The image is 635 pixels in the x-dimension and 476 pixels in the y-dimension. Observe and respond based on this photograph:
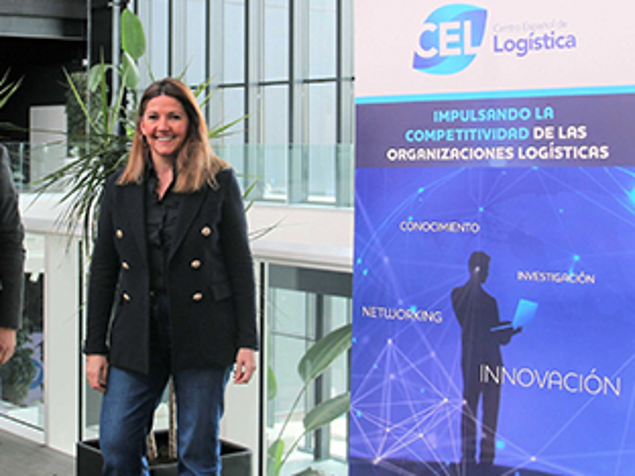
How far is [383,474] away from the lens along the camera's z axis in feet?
10.3

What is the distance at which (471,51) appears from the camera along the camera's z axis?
3021 mm

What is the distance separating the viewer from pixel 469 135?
3.02 metres

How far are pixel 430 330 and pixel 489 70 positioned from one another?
0.68m

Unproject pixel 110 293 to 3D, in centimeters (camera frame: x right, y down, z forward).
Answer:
(-57, 16, 316)

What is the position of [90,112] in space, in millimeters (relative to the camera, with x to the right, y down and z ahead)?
(-755, -416, 3794)

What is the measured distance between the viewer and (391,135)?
10.3 feet

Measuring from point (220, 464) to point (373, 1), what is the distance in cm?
136

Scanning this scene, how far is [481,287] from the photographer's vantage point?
2.99 metres

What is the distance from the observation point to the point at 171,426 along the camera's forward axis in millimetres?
3559

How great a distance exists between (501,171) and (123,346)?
3.53ft

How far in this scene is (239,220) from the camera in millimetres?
3090

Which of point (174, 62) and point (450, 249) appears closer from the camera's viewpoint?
point (450, 249)

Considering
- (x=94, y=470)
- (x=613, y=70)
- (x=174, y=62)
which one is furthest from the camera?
(x=174, y=62)

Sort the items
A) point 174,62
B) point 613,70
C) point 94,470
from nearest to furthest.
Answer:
point 613,70, point 94,470, point 174,62

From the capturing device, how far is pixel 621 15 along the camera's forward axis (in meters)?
2.85

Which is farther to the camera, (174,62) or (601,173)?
(174,62)

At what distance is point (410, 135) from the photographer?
10.2 feet

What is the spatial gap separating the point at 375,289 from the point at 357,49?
2.18 ft

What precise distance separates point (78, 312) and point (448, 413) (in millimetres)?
2103

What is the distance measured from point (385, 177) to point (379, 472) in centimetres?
78

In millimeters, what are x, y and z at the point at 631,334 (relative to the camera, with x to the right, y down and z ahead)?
(714, 217, 2815)
